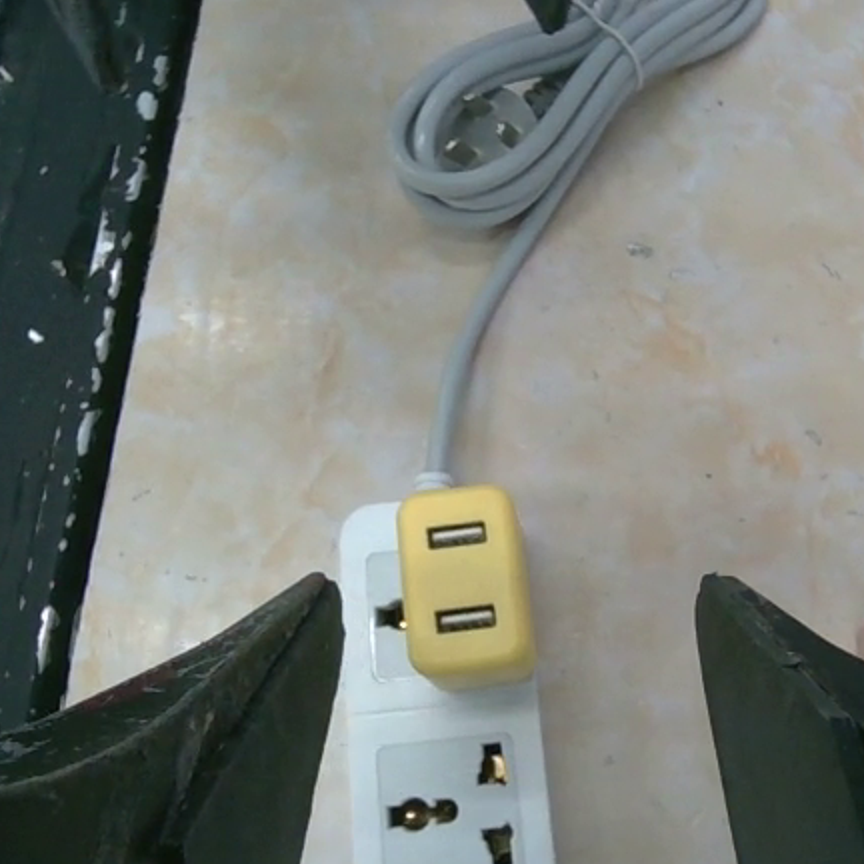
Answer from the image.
On the horizontal axis of the image, the gripper is positioned relative to the yellow plug on the right.
Decreasing the gripper's distance from the white power strip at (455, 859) requires a lateral move to the left.
the on-screen vertical direction for getting the yellow plug to the white power strip is down
